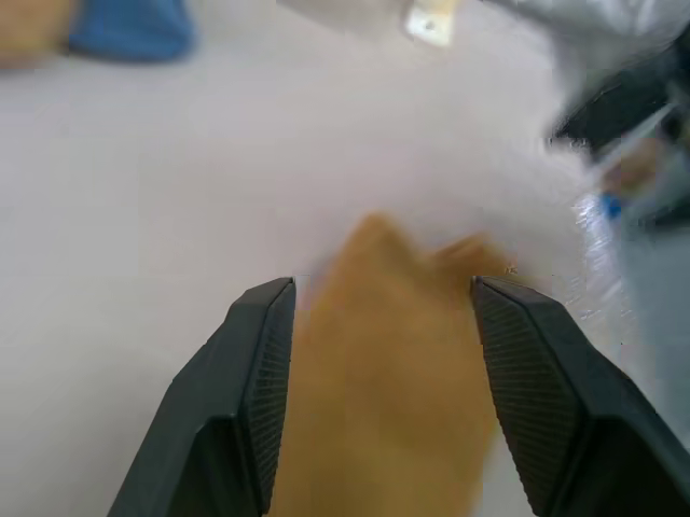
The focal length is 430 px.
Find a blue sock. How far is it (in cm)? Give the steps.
Pixel: (115, 29)
Opposite edges: (72, 30), (192, 30)
Apparent span = 192 - 72 = 120 px
True span ≈ 6.1 cm
Depth = focal length * true span / apparent span = 430 * 6.1 / 120 = 21.9 cm
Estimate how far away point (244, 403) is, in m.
0.060
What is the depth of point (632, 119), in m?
0.169
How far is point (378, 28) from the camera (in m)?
0.355
